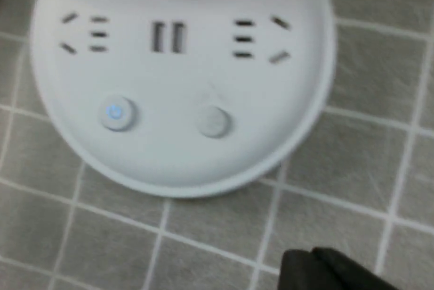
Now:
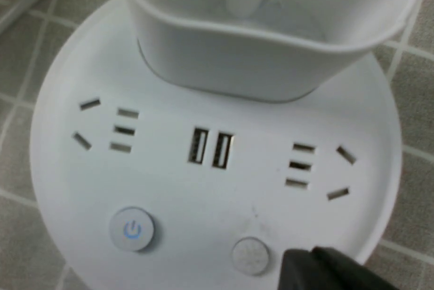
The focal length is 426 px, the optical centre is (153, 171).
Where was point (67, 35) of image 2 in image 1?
out of view
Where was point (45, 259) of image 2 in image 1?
[63, 161]
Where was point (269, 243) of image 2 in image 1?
[226, 109]
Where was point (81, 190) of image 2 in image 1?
[72, 88]
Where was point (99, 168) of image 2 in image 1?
[84, 69]
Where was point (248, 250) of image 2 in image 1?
[208, 116]
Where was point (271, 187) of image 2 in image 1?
[222, 62]
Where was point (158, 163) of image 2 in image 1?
[129, 57]
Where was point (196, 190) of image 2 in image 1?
[161, 74]
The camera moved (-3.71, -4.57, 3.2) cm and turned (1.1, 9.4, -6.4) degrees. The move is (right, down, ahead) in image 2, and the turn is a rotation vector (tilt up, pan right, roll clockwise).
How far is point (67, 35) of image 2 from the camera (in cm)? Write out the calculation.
Match in image 1: out of view, so can't triangulate
Estimated depth ~ 18.4 cm
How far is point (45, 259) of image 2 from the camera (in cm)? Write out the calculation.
Match in image 1: (63, 161)
Lens distortion: small
Corrected for the turn = (63, 161) rotated by (-1.1, -9.4, 6.4) degrees = (-12, 154)
Disparity in y = 154 - 259 = -105 px
Pixels from centre = 154 - 171 = -17 px
Depth = (focal length * move down - pixels from centre * move ahead) / disparity = (426 * (-4.57) - (-17) * 3.2) / (-105) = (-1946.82 - (-54.4)) / (-105) = -1892.42 / (-105) = 18.0 cm
